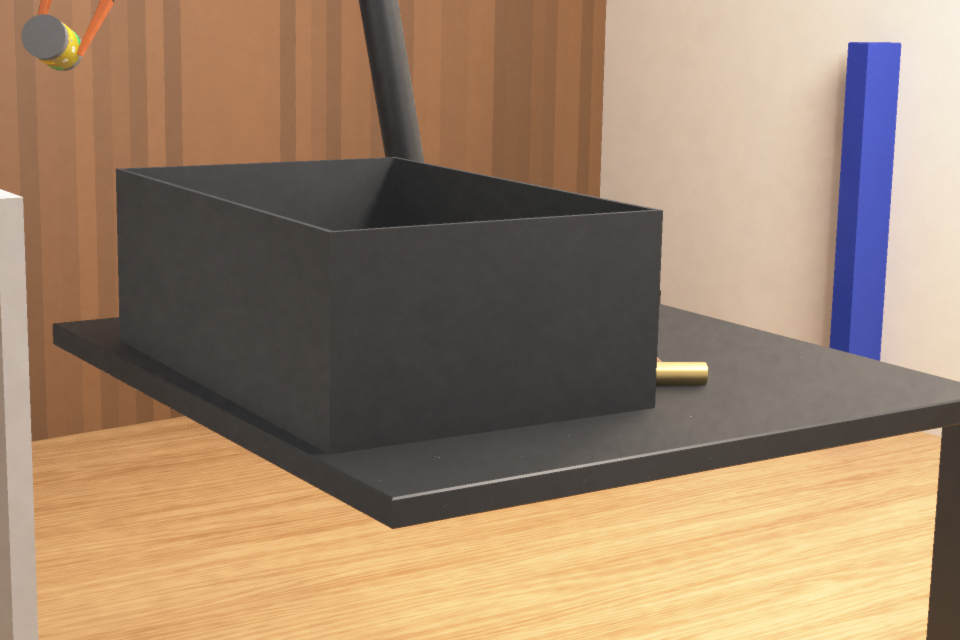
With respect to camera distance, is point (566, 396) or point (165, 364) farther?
point (165, 364)

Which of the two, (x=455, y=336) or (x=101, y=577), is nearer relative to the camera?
(x=455, y=336)

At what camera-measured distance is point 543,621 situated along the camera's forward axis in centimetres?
326.7

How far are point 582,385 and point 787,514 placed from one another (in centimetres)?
229.8

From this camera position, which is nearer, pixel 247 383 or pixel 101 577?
pixel 247 383

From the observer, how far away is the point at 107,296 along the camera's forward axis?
14.883ft

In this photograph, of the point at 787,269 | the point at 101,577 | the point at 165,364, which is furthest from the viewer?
the point at 787,269

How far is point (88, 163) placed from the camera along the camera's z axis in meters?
4.437

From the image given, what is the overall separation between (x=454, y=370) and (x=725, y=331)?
0.674 metres

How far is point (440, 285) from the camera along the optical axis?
65.81 inches

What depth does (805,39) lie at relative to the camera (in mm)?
4905

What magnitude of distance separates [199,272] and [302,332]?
0.269m

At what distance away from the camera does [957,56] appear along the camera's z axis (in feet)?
14.808

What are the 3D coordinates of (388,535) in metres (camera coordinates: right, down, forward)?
(-0.206, 0.485, 3.759)

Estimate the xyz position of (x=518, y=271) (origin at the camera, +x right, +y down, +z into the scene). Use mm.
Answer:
(40, -50, 1718)

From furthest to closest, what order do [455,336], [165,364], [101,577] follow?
[101,577] → [165,364] → [455,336]

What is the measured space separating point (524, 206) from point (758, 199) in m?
3.199

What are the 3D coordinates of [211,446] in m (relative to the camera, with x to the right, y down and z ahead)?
(-0.715, 0.337, 4.450)

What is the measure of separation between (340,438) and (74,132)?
297.0 centimetres

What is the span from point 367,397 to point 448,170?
1.940ft

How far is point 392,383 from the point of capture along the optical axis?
1662mm

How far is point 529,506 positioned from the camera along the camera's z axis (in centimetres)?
398.9

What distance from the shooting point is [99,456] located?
433.7 centimetres
